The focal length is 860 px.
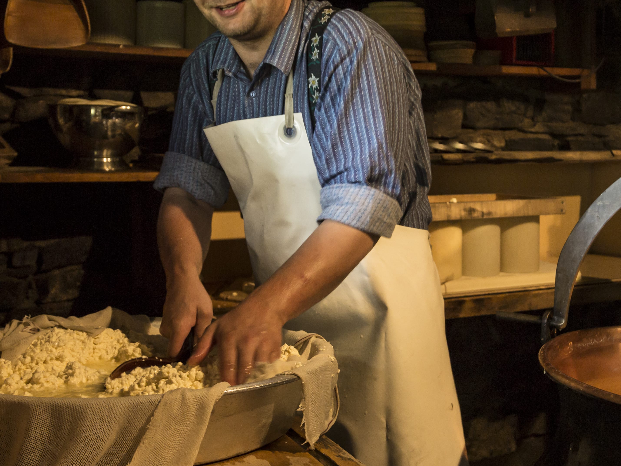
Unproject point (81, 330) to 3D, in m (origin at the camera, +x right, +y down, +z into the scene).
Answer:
(-0.48, 0.20, 1.87)

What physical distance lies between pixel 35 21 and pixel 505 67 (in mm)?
2177

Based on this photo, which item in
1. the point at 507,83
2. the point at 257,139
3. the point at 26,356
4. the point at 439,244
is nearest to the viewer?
the point at 26,356

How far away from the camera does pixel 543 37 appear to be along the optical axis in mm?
4479

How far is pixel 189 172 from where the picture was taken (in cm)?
242

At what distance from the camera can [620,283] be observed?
146 inches

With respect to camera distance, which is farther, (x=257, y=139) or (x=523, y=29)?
(x=523, y=29)

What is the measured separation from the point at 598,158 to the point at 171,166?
8.40ft

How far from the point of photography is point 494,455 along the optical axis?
4.26 metres

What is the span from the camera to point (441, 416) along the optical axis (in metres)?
2.41

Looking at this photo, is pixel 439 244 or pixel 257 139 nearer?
pixel 257 139

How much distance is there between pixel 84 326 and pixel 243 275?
2.08m

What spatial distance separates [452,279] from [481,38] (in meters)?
1.50

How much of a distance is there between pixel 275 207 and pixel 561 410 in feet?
2.97

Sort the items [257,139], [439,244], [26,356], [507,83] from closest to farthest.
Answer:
[26,356] → [257,139] → [439,244] → [507,83]

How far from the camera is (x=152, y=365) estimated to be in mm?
1641

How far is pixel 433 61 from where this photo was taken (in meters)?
4.11

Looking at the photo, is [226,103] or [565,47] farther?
[565,47]

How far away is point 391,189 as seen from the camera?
1962mm

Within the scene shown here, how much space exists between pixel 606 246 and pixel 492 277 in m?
1.14

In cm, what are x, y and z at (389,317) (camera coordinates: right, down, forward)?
(21, 22, 226)

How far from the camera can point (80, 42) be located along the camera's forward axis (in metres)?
3.55

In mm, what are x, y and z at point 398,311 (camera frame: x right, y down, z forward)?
(235, 208, 2284)
